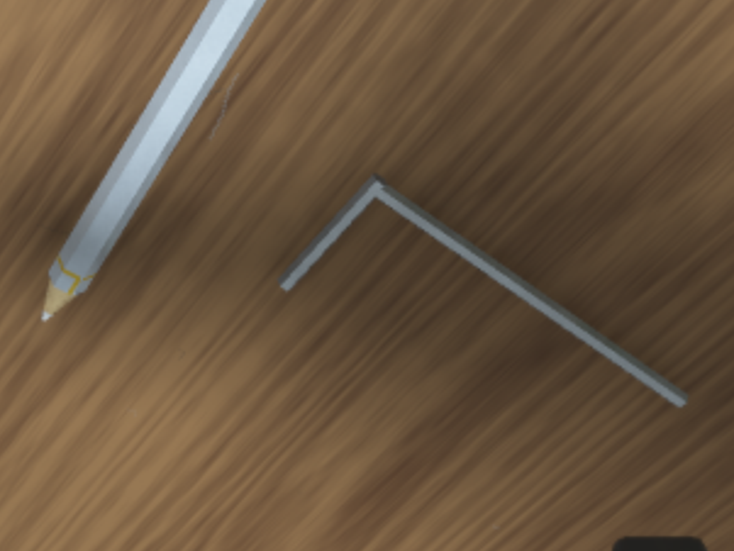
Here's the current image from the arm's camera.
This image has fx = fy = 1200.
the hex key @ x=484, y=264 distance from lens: 20.1 centimeters.
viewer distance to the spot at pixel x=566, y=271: 20.5 centimeters.
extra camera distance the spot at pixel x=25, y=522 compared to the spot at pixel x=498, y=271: 3.5 centimeters.
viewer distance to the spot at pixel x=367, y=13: 18.0 centimeters.
